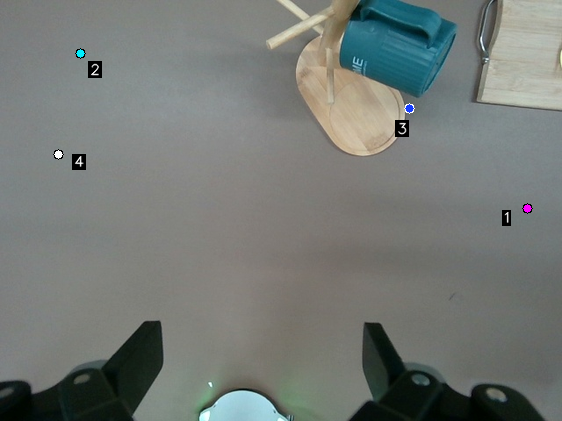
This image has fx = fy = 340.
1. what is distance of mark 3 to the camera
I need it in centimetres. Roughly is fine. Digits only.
59
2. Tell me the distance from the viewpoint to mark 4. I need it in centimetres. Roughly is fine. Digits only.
62
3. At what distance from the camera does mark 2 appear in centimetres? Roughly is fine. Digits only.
58
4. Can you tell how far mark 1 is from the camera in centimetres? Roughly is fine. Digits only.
62
